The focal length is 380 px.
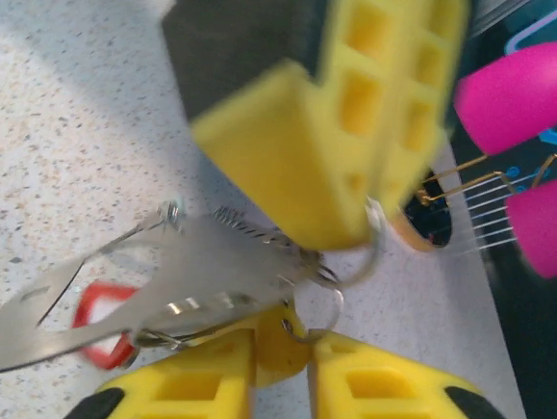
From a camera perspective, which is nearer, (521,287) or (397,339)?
(397,339)

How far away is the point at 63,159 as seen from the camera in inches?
9.57

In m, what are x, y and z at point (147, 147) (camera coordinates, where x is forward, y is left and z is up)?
(0.288, 0.101, 0.047)

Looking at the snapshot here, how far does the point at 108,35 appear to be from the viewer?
0.987 feet

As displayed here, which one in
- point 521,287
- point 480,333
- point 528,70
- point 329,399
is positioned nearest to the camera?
point 329,399

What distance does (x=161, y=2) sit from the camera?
353mm

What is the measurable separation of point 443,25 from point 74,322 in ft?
0.72

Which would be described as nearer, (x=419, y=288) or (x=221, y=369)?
(x=221, y=369)

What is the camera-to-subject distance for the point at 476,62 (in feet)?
2.40

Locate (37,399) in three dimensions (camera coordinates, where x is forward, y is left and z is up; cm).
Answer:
(19.2, 12.4, -9.8)

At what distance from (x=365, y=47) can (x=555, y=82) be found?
13.06 inches

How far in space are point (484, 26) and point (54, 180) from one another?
80.8cm

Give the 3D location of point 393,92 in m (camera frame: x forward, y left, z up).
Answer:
(0.071, -0.022, 0.022)

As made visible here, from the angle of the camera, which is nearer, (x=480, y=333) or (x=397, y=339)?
(x=397, y=339)

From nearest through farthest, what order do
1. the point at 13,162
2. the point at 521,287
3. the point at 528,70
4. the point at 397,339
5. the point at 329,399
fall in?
the point at 329,399 → the point at 13,162 → the point at 528,70 → the point at 397,339 → the point at 521,287

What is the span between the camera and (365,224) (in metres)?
0.07

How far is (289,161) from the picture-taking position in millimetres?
66

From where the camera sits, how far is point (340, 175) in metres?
0.07

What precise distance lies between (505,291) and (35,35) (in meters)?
0.68

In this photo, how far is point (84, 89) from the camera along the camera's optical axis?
0.27 m

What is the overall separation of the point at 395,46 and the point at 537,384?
64.4 centimetres

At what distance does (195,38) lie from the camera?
0.248 ft

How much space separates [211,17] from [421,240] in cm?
45.6
